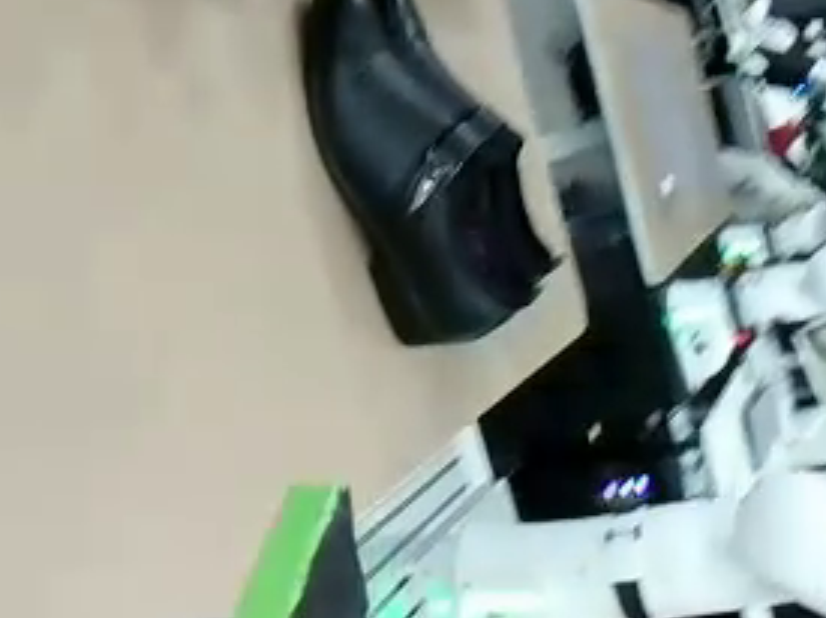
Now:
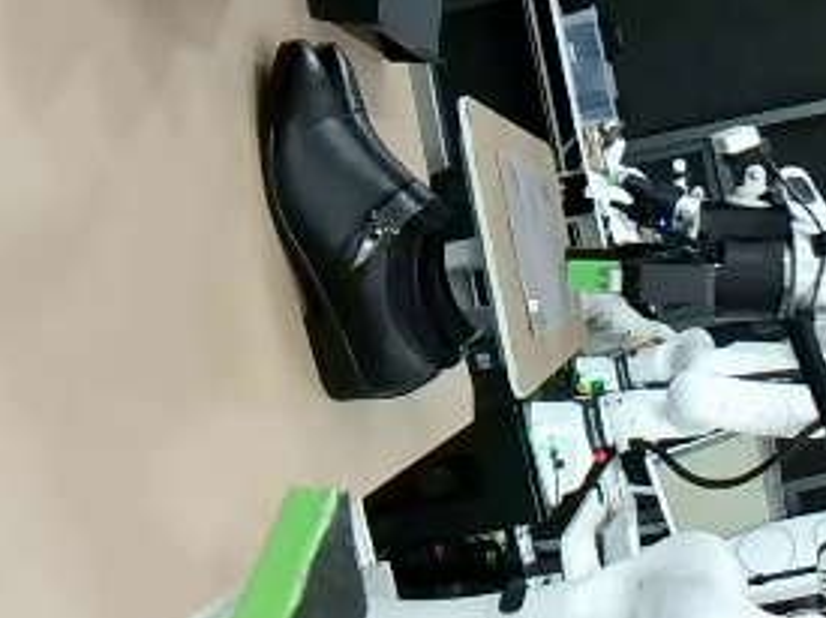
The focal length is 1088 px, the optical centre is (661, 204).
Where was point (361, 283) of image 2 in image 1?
[421, 228]
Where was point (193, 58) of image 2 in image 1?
[214, 17]
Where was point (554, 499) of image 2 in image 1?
[695, 384]
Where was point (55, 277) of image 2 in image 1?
[50, 293]
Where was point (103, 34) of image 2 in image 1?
[94, 16]
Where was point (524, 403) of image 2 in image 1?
[658, 289]
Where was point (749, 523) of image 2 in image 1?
out of view
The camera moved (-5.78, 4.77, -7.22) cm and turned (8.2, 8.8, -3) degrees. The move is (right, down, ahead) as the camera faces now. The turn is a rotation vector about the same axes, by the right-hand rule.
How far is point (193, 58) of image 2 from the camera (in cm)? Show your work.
In image 1: (214, 17)
Lens distortion: too large to triangulate
Depth: about 64.6 cm
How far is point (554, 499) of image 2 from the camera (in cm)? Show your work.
In image 1: (695, 384)
Lens distortion: too large to triangulate
Depth: about 217.5 cm
